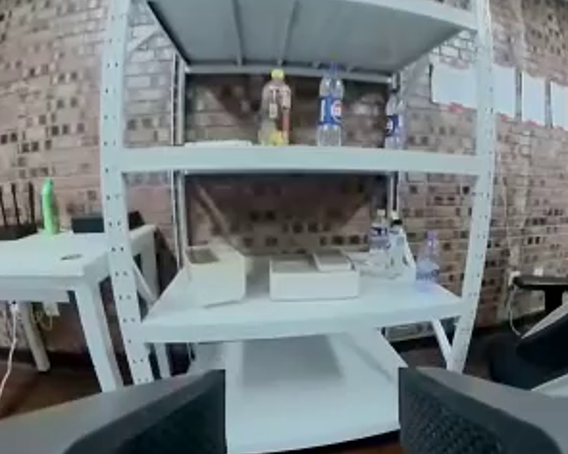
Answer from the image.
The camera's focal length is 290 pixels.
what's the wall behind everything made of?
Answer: It's a brick wall with a mix of lighter and darker bricks.
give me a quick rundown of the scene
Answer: A white metal shelving unit stands in front of a brick wall, with drink bottles on an upper shelf and open pale boxes plus more bottles on the shelf below. A white table is off to the left, and part of a black chair shows at the right. Two dark gripper fingers poke in at the bottom.
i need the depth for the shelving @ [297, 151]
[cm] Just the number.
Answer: 62.0
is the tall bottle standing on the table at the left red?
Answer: No, it's bright green.
